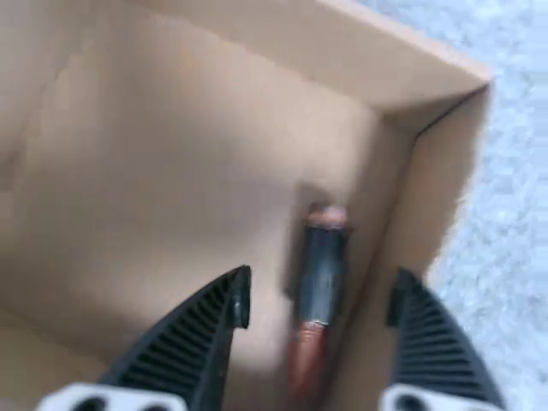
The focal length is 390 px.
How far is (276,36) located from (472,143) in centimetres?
8.0

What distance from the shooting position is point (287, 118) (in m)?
0.169

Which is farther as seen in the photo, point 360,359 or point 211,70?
point 211,70

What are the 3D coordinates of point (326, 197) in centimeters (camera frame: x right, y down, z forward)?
(1.8, -0.4, 16.6)

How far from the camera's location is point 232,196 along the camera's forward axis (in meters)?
0.163

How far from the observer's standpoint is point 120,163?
0.161m

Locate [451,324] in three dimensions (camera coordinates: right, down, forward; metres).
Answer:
(0.041, 0.029, 0.095)

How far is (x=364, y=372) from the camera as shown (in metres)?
0.131

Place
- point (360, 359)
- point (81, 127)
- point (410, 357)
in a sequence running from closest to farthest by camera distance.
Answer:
point (410, 357)
point (360, 359)
point (81, 127)

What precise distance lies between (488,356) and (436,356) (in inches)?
3.85

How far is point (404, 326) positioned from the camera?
0.324 ft

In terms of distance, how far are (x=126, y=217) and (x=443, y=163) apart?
0.125 meters

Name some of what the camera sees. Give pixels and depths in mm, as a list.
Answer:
- black sleeve (324, 258): 149 mm
- brown cardboard box (155, 163): 162 mm

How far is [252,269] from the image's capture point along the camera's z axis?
160mm

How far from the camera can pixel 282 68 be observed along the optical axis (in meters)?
0.169

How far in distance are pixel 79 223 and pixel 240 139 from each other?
7.4cm

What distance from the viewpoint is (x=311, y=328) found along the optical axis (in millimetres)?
148

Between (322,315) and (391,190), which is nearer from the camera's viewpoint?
(322,315)
